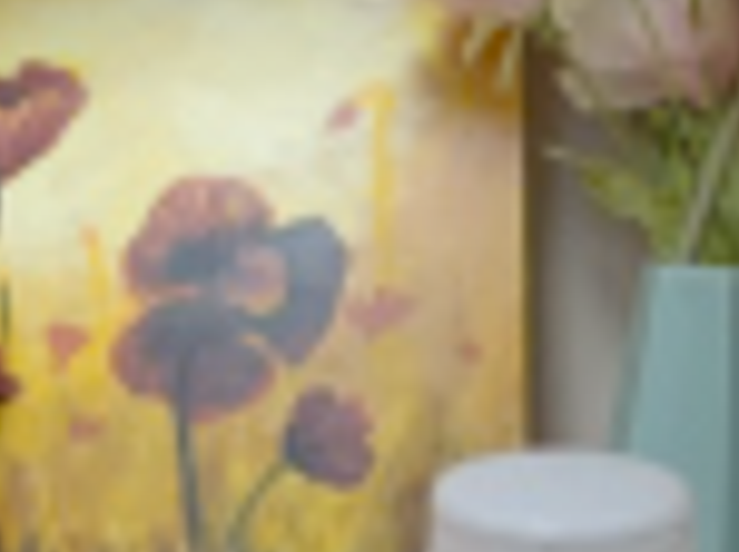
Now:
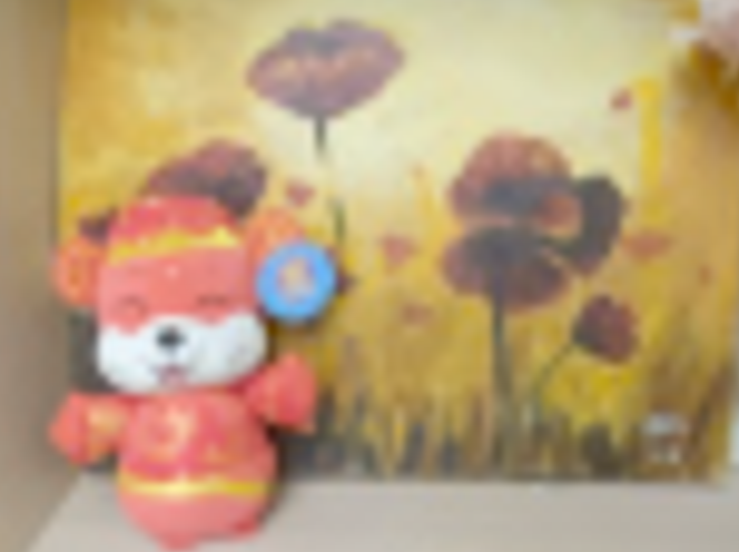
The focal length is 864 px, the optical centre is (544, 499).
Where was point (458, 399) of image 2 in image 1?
[140, 544]
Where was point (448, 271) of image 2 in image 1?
[121, 366]
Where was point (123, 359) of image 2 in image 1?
out of view
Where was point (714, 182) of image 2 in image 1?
[476, 214]
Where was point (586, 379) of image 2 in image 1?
[305, 513]
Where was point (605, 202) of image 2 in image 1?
[321, 255]
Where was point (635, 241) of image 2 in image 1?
[364, 308]
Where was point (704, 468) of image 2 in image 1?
out of view
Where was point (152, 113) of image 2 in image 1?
out of view
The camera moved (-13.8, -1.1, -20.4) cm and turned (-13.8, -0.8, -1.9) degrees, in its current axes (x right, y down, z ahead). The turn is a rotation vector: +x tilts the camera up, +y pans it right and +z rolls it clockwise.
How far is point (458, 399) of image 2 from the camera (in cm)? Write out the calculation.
In image 1: (140, 544)
Lens distortion: too large to triangulate
Depth ≈ 60.6 cm
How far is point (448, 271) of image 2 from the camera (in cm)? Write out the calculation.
In image 1: (121, 366)
Lens distortion: too large to triangulate
Depth ≈ 57.4 cm
